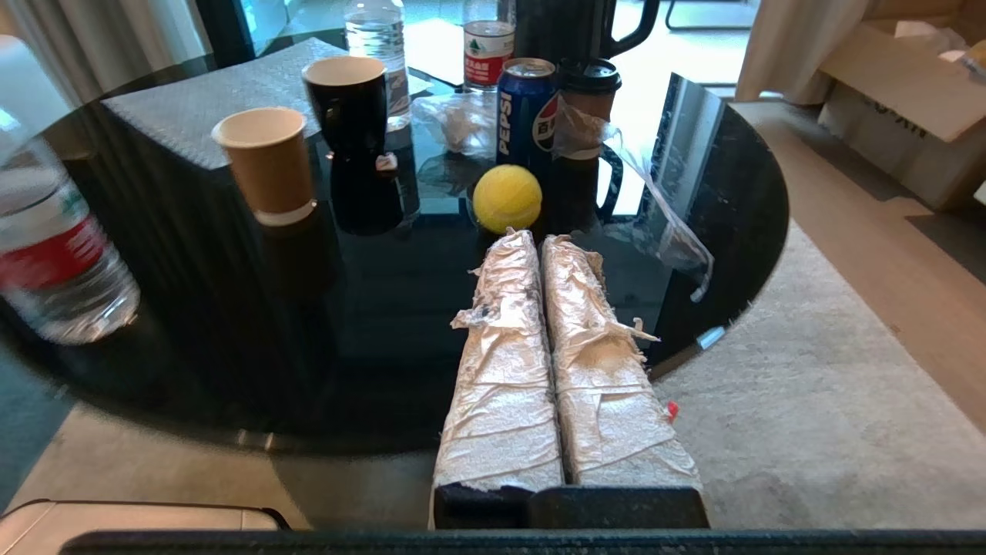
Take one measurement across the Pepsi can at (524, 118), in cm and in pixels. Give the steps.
Real size ≈ 6.2 cm
Edges: (497, 118), (554, 120)
Size in the image = sqrt((554 - 497)^2 + (120 - 118)^2) = 57 px
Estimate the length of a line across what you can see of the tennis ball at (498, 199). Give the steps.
Real size ≈ 6.6 cm
Edges: (473, 206), (540, 190)
Size in the image = sqrt((540 - 473)^2 + (206 - 190)^2) = 69 px
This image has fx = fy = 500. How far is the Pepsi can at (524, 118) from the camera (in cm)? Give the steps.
Depth = focal length * real size / size in the image = 500 * 6.2 / 57 = 54.4 cm
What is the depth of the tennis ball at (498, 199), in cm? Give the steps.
Depth = focal length * real size / size in the image = 500 * 6.6 / 69 = 47.8 cm
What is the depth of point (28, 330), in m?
0.39
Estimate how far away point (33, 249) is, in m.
0.32
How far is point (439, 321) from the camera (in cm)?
40.9
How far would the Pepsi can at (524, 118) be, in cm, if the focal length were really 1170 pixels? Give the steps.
Depth = focal length * real size / size in the image = 1170 * 6.2 / 57 = 127.3 cm
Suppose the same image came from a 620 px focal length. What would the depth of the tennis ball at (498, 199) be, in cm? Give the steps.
Depth = focal length * real size / size in the image = 620 * 6.6 / 69 = 59.3 cm
